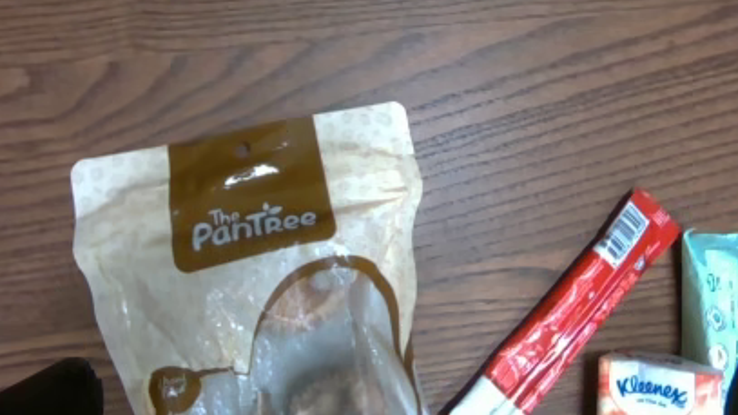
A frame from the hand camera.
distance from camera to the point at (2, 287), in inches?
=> That's 10.8 in.
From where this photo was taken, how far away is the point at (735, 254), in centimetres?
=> Estimated at 29.1 cm.
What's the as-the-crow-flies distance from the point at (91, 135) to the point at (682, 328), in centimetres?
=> About 30.8 cm.
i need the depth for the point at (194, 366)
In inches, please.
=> Roughly 10.4 in from the viewpoint.
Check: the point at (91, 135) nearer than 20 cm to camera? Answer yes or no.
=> No.
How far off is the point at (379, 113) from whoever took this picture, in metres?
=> Around 0.289 m.
